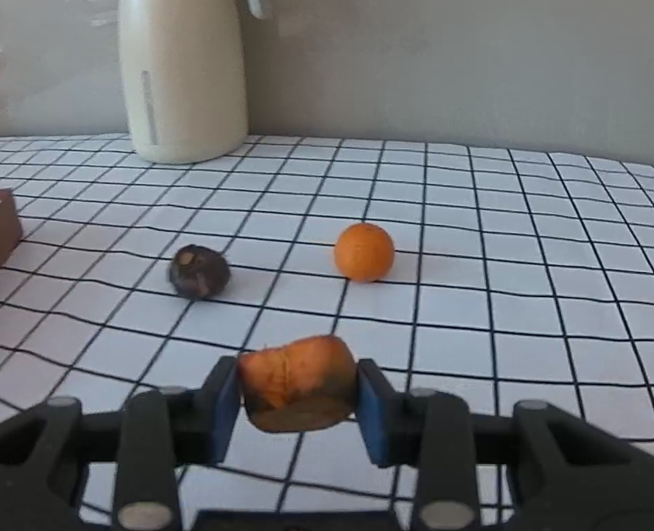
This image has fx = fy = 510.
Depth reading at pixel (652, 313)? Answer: Roughly 29.8 cm
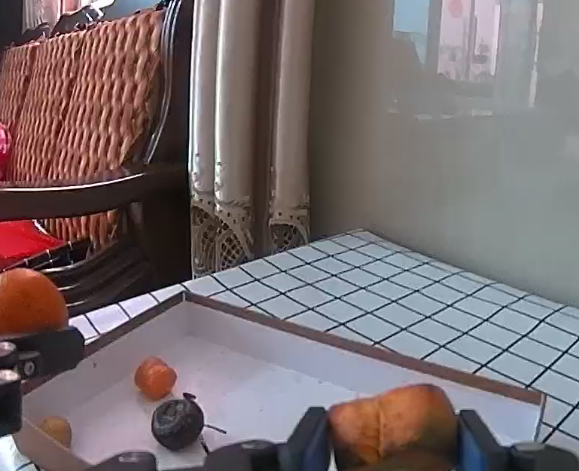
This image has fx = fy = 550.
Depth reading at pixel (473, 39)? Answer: Roughly 64.0 cm
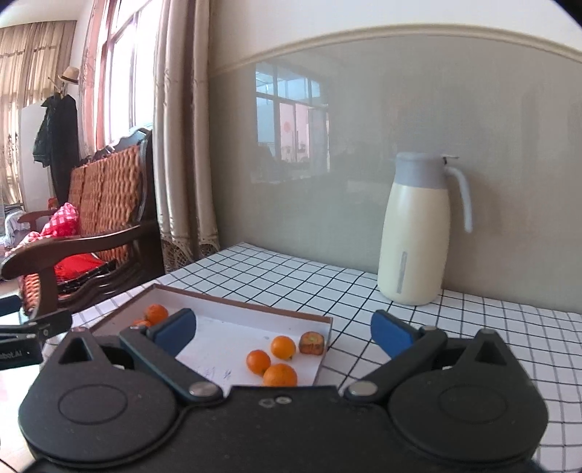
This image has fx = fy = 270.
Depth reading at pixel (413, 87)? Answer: Roughly 43.6 cm
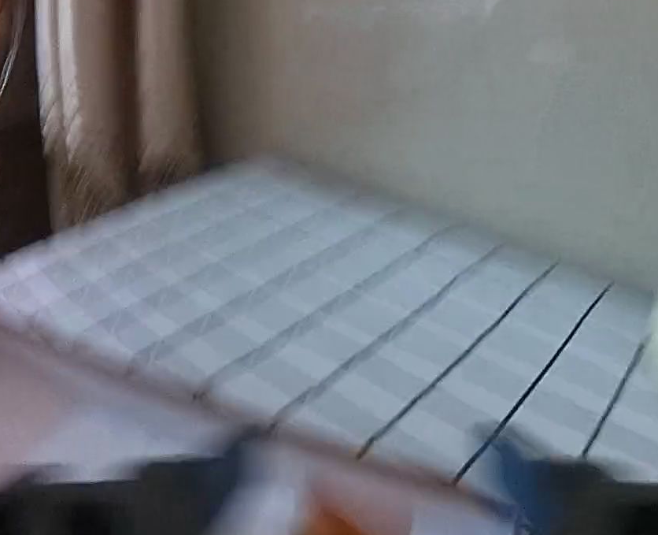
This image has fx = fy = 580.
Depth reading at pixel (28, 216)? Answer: Roughly 73.5 cm
